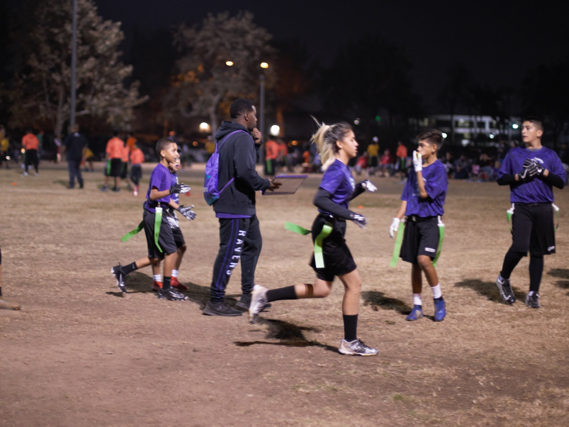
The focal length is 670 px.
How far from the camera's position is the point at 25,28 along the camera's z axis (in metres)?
46.7

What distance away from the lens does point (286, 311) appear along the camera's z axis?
6942 millimetres

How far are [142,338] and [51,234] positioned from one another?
633 cm

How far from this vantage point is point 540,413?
4.36 meters

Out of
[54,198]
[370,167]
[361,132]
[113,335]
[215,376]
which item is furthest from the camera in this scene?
[361,132]

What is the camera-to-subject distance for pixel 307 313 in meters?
6.87

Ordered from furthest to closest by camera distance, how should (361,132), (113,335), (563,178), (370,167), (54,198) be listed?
(361,132) → (370,167) → (54,198) → (563,178) → (113,335)

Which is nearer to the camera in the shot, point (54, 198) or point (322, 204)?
point (322, 204)

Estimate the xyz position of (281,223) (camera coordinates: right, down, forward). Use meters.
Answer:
(-0.08, 0.22, 14.36)

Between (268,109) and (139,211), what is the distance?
5157 centimetres

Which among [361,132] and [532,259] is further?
[361,132]

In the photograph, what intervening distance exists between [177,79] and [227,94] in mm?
7004

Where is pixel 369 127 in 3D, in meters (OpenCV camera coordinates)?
(10.04, -10.14, 80.10)

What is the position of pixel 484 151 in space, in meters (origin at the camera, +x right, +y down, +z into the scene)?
(10.44, -3.26, 35.98)

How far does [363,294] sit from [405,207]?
1.62m

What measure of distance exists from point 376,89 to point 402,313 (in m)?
75.1

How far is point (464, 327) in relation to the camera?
6.42 m

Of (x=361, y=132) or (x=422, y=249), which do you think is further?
(x=361, y=132)

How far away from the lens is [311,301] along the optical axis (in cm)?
744

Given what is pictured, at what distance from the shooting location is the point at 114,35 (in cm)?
4539

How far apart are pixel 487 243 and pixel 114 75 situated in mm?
38995

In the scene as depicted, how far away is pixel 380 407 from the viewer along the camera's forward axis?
4353mm

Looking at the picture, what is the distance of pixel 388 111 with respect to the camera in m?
80.5
